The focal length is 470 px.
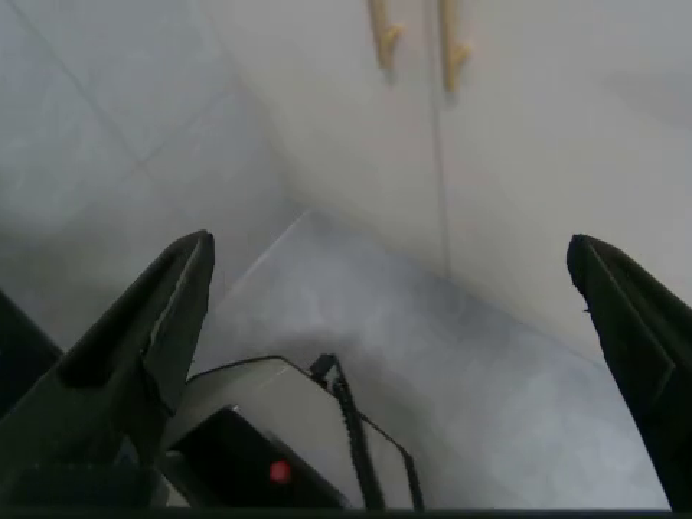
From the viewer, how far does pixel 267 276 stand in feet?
3.555

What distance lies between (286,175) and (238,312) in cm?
32.6

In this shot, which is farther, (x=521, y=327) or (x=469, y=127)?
(x=521, y=327)

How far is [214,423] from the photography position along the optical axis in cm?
66.3

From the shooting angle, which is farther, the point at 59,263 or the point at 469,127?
the point at 59,263

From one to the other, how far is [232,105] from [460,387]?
65.8 centimetres

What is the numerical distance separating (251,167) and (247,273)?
10.32 inches

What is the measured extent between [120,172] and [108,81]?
14.2cm

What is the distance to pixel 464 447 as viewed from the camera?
2.624 feet

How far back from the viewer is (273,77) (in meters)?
0.747

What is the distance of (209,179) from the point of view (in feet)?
2.930

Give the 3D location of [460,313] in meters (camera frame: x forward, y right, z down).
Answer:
(0.917, 0.225, 0.106)

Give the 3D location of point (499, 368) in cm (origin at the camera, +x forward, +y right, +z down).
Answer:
(85.1, 28.2, 19.9)

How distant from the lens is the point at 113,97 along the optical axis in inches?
27.31

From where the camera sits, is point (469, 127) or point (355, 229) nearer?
point (469, 127)

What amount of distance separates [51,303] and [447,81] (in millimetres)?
710

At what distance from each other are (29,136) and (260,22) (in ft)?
1.147

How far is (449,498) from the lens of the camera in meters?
0.783

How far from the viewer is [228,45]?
29.86 inches

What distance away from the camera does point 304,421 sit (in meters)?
0.653

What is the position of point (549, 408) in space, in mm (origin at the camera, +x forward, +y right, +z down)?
(797, 352, 257)
